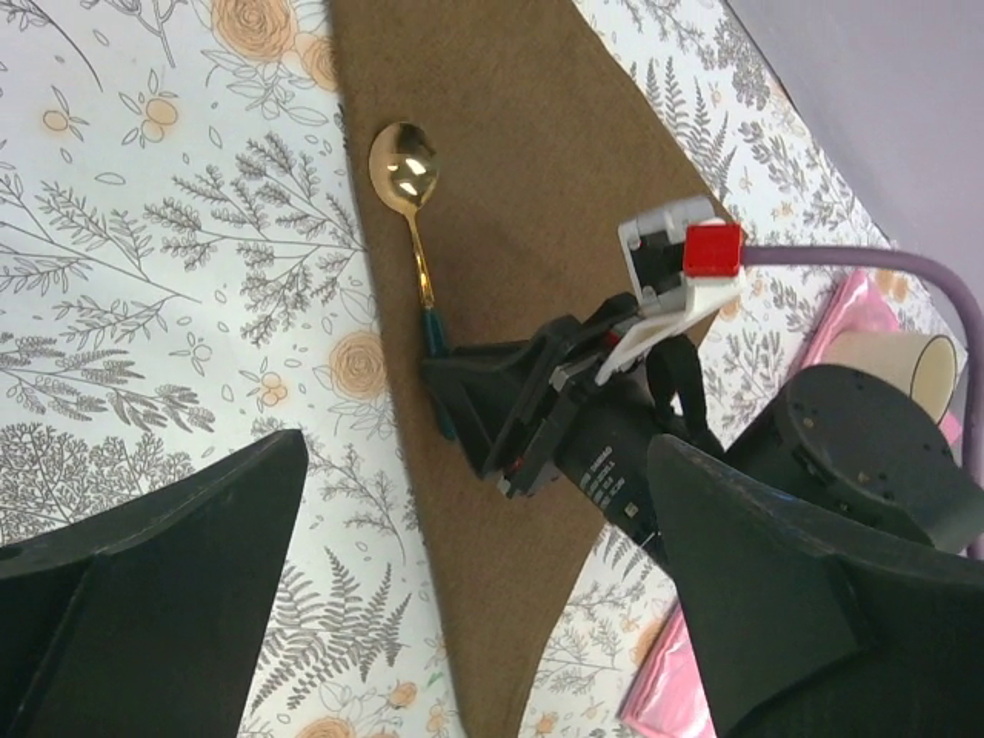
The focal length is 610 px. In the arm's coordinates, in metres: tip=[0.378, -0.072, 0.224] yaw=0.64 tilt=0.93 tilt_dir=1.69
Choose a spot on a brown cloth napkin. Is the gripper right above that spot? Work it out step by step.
Brown cloth napkin: pixel (551, 146)
Spot straight below the gripper: (265, 371)
Gap right in the image: about 0.179 m
Gap up in the image: about 0.137 m
Image right, in the arm's axes = (cos(yaw), sin(yaw)) = (cos(0.64), sin(0.64)) = (0.802, 0.597)
Image up, in the arm's axes = (-sin(yaw), cos(yaw)) = (-0.597, 0.802)
Move = gap right * image right + gap up * image up = 0.179 * (0.802, 0.597) + 0.137 * (-0.597, 0.802) = (0.062, 0.217) m
Target = tip + move = (0.378, -0.072) + (0.062, 0.217) = (0.440, 0.145) m
Distance to move = sqrt(0.062^2 + 0.217^2) = 0.226 m
Lined up (within 0.02 m)? 0.226 >= 0.02, so no
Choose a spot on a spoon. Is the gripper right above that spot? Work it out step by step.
Spoon: pixel (405, 168)
Spot straight below the gripper: (265, 371)
Gap right in the image: about 0.077 m
Gap up in the image: about 0.111 m
Image right, in the arm's axes = (cos(yaw), sin(yaw)) = (cos(0.64), sin(0.64)) = (0.802, 0.597)
Image up, in the arm's axes = (-sin(yaw), cos(yaw)) = (-0.597, 0.802)
Move = gap right * image right + gap up * image up = 0.077 * (0.802, 0.597) + 0.111 * (-0.597, 0.802) = (-0.005, 0.135) m
Target = tip + move = (0.378, -0.072) + (-0.005, 0.135) = (0.373, 0.063) m
Distance to move = sqrt((-0.005)^2 + 0.135^2) = 0.135 m
Lined up (within 0.02 m)? 0.135 >= 0.02, so no
